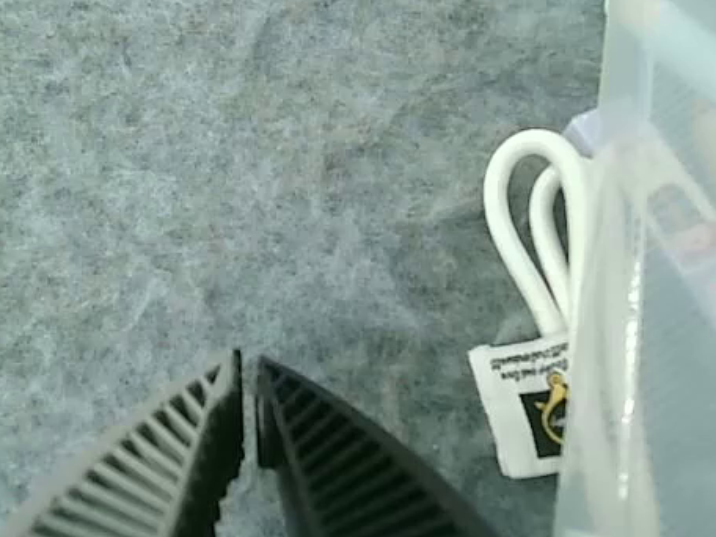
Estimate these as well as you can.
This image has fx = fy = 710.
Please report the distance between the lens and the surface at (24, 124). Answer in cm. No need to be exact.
18 cm.

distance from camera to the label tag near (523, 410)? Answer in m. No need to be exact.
0.14 m.

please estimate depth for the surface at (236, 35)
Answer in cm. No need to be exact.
17 cm.

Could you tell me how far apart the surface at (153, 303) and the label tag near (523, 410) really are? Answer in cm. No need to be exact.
8 cm.

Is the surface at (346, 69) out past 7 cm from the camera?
Yes.

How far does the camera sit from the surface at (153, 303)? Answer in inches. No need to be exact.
6 in.

